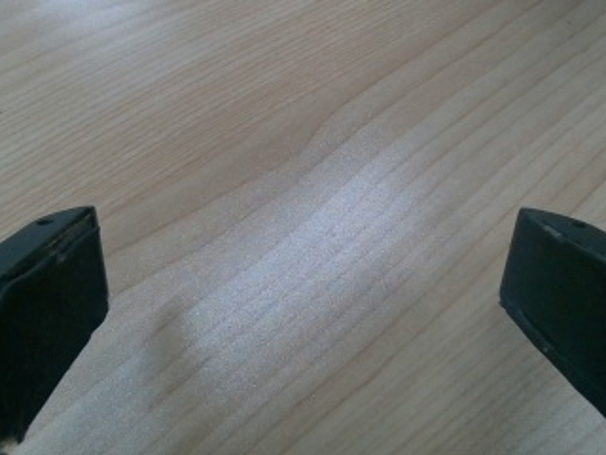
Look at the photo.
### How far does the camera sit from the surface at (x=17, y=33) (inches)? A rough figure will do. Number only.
6

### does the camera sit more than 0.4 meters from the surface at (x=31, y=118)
no

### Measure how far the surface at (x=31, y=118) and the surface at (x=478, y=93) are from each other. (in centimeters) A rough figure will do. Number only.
16

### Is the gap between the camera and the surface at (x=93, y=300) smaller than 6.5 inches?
yes

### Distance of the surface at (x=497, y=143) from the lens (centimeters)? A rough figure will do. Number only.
14

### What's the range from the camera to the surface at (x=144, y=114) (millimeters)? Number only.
146

